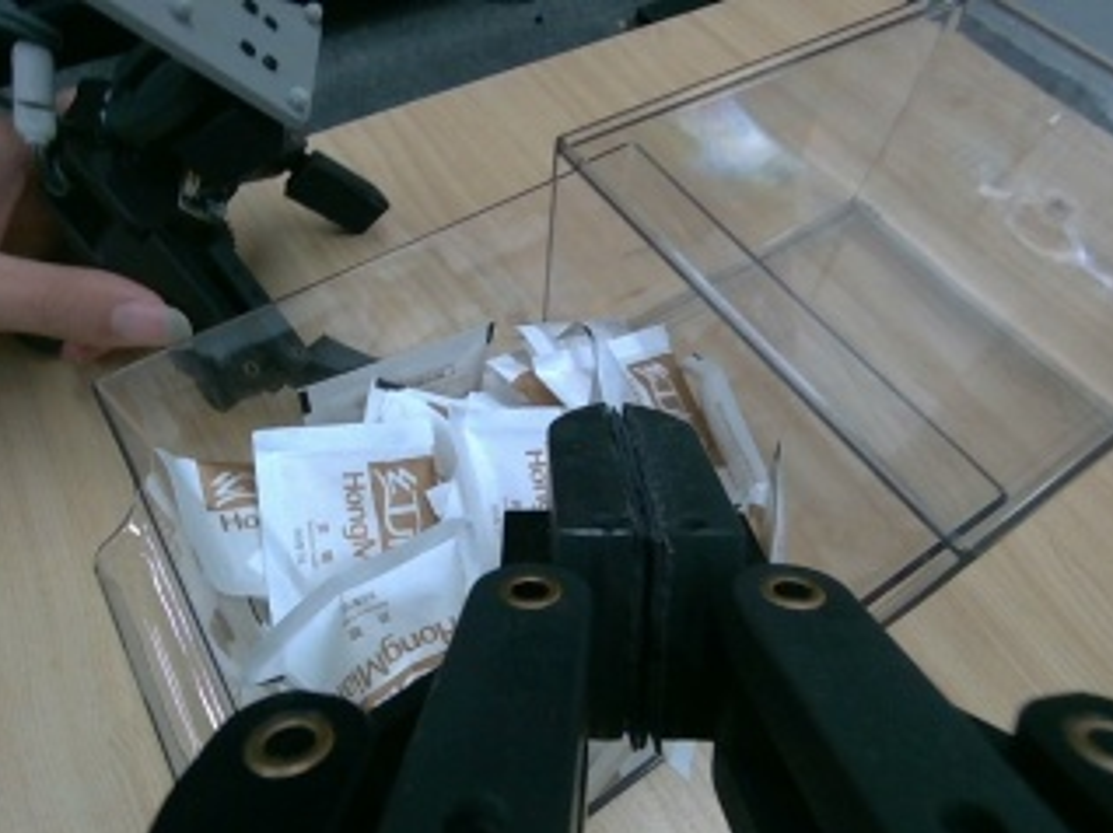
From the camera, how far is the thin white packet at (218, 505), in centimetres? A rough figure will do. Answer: Around 21 centimetres.
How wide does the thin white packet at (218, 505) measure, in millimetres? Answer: Around 19 millimetres.
